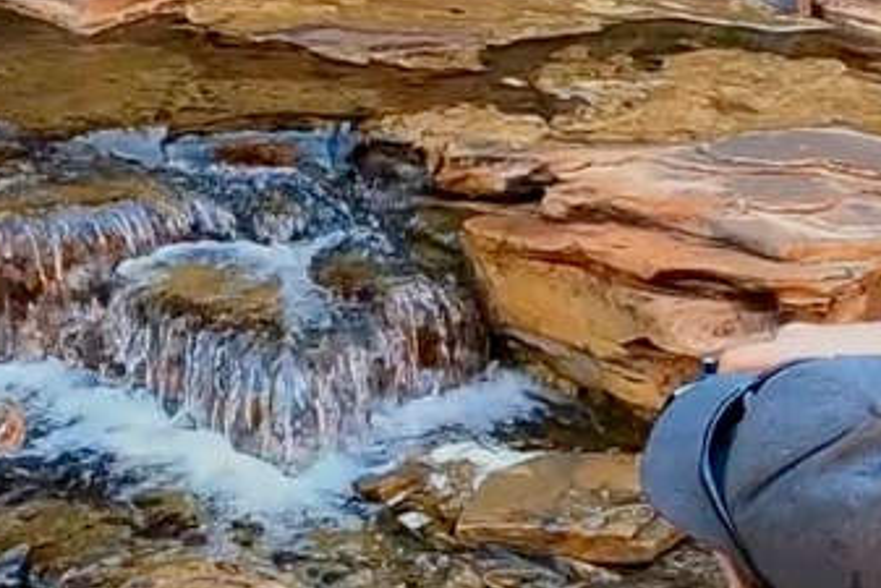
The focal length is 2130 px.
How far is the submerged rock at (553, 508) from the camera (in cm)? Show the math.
Opposite edges: (453, 533), (680, 533)
Real size ~ 40.3 cm
Apparent size = 680 - 453 = 227 px
Depth = focal length * real size / apparent size = 2130 * 40.3 / 227 = 378.1 cm
